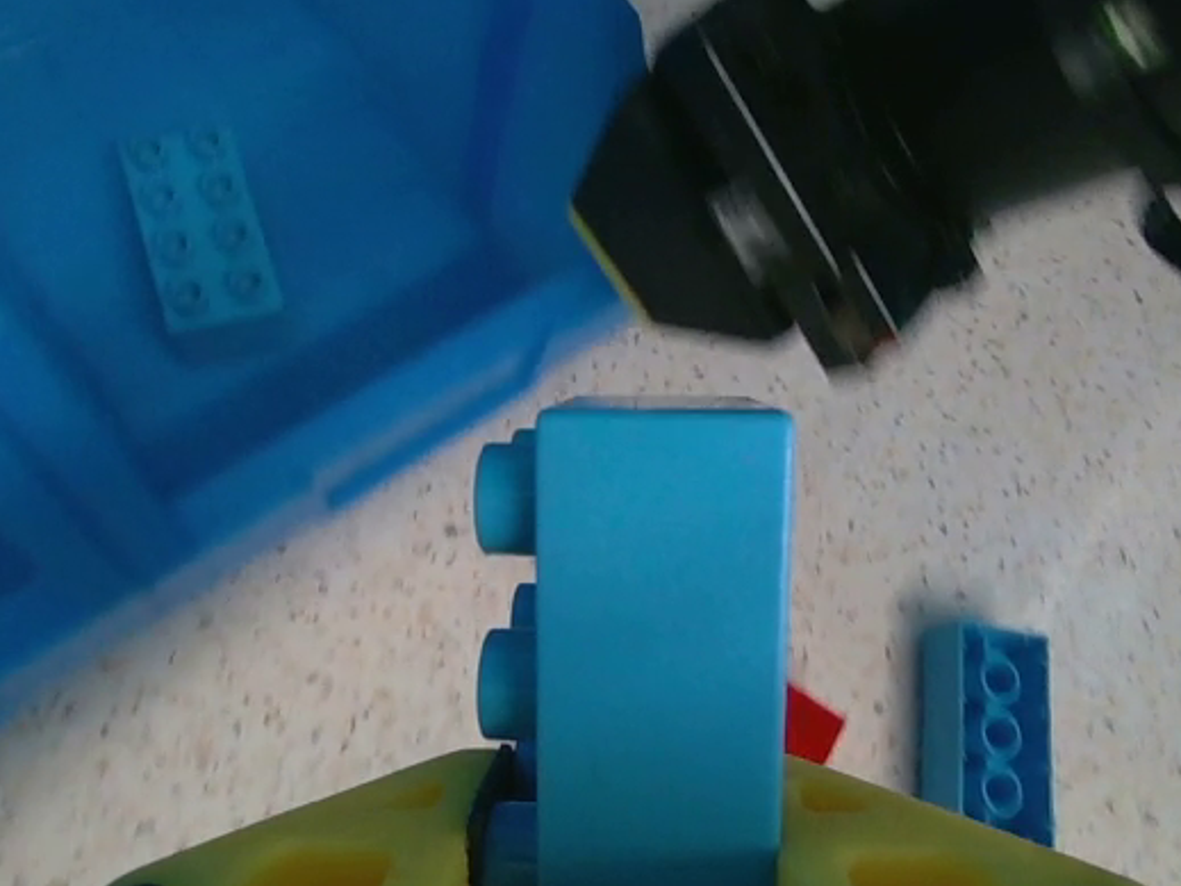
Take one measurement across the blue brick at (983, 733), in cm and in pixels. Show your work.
Physical size ≈ 3.8 cm
Endpoints: (922, 733), (1050, 733)
Size in the image = 1050 - 922 = 128 px
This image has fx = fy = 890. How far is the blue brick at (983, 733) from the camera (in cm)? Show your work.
Depth = focal length * physical size / size in the image = 890 * 3.8 / 128 = 26.4 cm
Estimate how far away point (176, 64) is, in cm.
28.9
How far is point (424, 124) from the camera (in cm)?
28.5
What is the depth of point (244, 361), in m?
0.261
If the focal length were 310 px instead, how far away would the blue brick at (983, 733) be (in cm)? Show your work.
Depth = focal length * physical size / size in the image = 310 * 3.8 / 128 = 9.2 cm
